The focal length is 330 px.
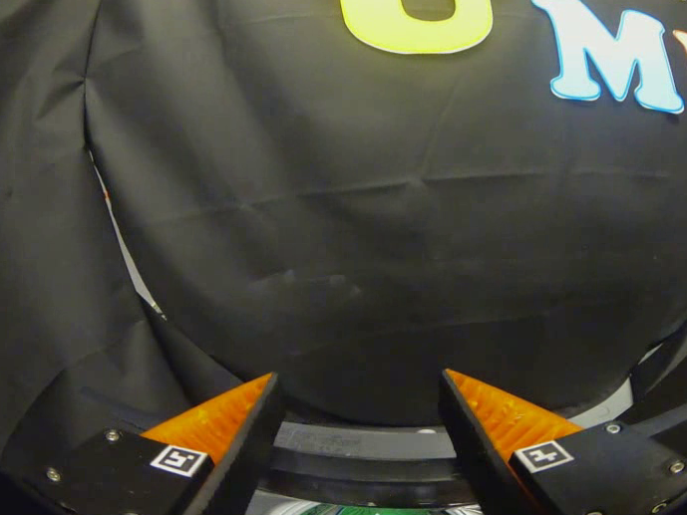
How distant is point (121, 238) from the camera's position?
0.53 metres

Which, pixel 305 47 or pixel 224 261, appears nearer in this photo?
pixel 305 47

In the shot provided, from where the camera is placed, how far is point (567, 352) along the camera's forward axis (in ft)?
1.91

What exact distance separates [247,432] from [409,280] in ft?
1.81

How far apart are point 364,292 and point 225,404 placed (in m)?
0.52

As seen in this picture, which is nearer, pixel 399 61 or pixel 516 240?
pixel 399 61

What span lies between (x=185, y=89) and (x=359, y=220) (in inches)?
16.32

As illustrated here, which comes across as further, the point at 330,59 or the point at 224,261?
the point at 224,261

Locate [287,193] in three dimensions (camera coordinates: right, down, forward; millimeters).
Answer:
(-99, -127, 557)

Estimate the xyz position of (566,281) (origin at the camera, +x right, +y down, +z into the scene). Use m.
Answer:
(0.485, 0.064, 0.593)

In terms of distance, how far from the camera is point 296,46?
43.2cm

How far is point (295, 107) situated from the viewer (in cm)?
48.5

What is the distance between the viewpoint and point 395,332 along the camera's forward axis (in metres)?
0.64

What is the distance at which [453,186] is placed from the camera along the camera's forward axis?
553 millimetres

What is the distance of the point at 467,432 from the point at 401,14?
0.64m

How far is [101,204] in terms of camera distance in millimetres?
476

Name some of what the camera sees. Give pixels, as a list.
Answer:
- machine (358, 454)

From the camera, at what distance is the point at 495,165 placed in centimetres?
52.9
